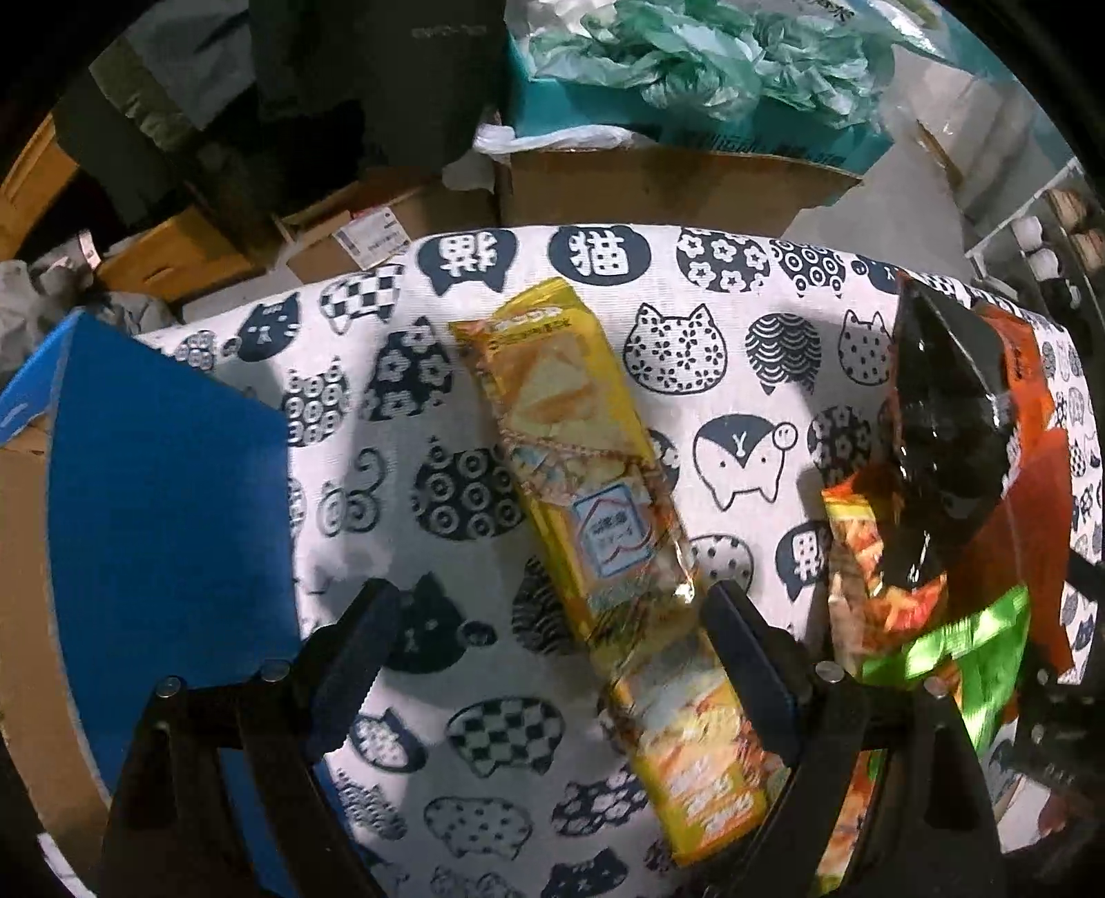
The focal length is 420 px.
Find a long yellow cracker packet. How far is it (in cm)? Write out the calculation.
Pixel: (565, 485)
Opposite edges: (560, 595), (689, 543)
Apparent size = sqrt((689 - 560)**2 + (595 - 543)**2) = 139 px
True size ~ 3.9 cm
Distance from the camera = focal length * true size / apparent size = 420 * 3.9 / 139 = 11.8 cm
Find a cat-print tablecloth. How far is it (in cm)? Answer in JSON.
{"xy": [724, 345], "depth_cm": 15.1}
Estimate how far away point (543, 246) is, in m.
0.144
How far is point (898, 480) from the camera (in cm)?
11.2
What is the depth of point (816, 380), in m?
0.153
